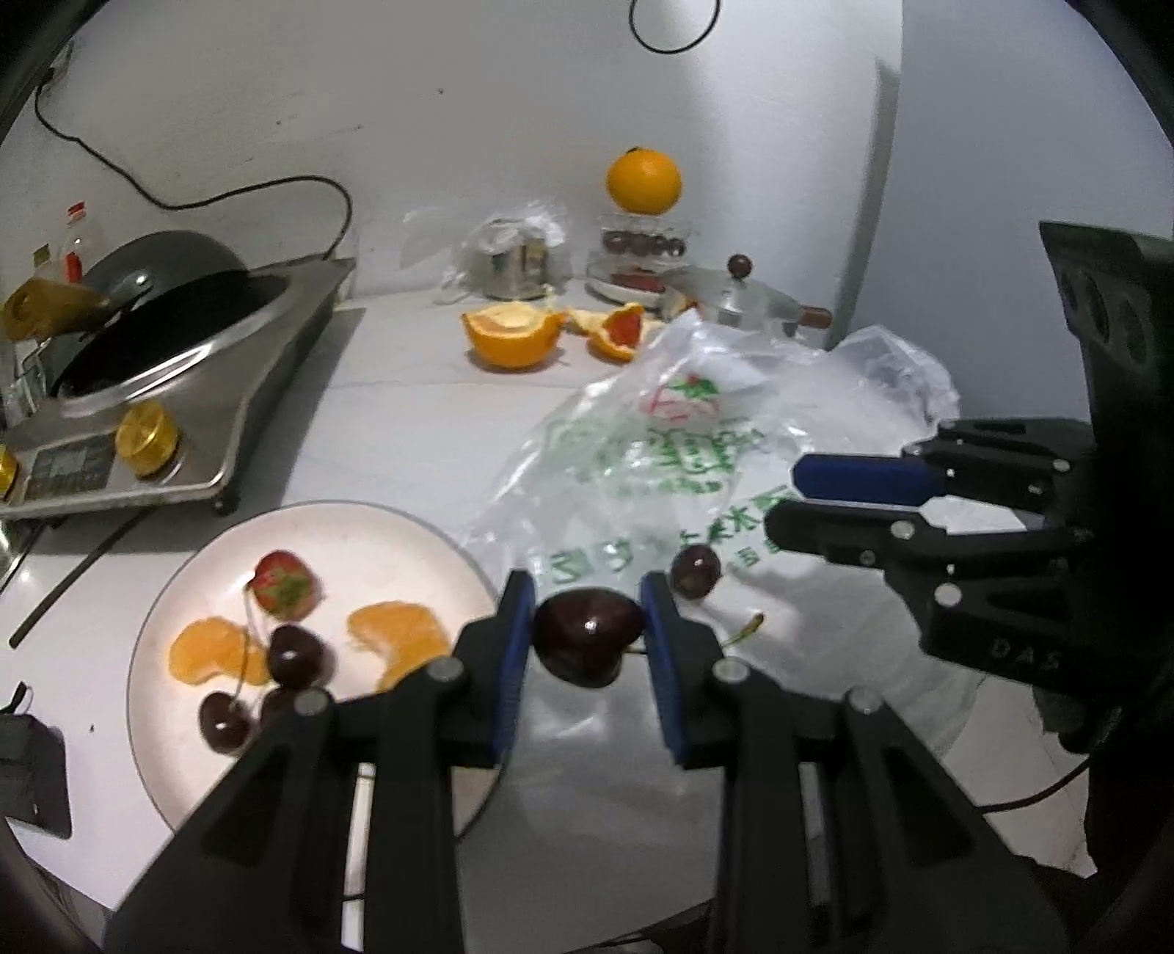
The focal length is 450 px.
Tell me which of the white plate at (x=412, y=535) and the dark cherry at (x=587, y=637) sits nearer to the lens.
dark cherry
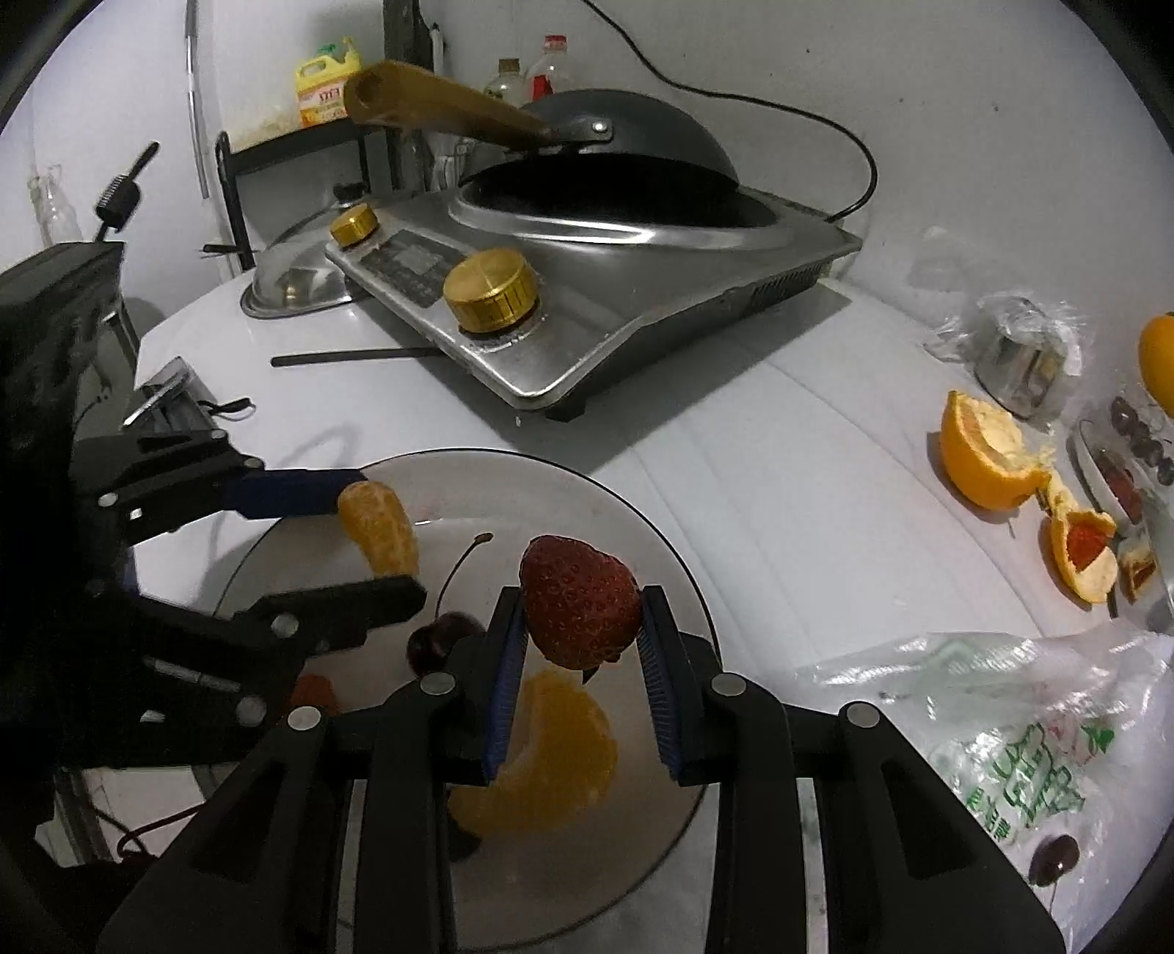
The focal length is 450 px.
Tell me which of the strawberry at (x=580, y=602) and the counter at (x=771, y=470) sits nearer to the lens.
strawberry
